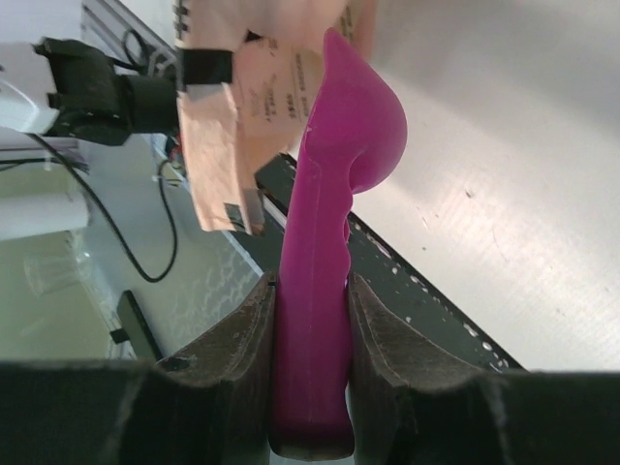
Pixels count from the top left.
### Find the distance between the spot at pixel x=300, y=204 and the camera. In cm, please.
14.7 centimetres

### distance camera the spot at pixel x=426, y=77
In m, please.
0.276 metres

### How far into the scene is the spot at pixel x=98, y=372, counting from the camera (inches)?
1.3 inches

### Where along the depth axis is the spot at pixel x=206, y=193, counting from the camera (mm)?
253 millimetres

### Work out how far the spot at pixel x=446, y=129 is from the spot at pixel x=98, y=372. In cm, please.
27.4 centimetres

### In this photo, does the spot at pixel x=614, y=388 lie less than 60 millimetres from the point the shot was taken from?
Yep

